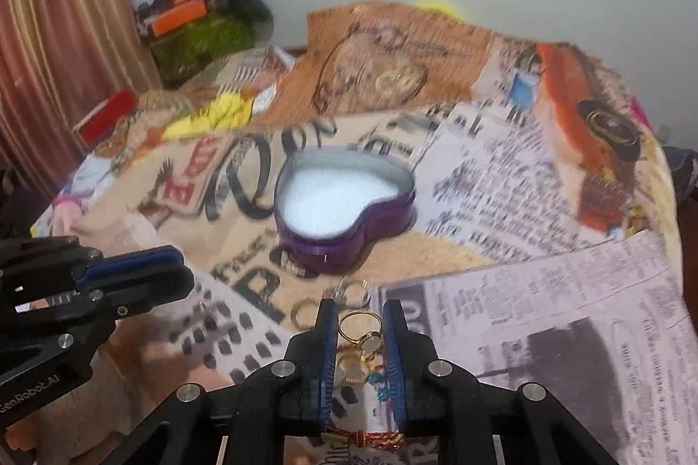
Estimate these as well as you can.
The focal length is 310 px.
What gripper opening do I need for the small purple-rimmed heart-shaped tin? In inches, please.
3.7 inches, roughly.

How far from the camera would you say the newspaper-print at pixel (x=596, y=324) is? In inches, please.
The newspaper-print at pixel (x=596, y=324) sits about 5.9 inches away.

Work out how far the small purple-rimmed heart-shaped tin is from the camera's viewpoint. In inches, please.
8.3 inches.

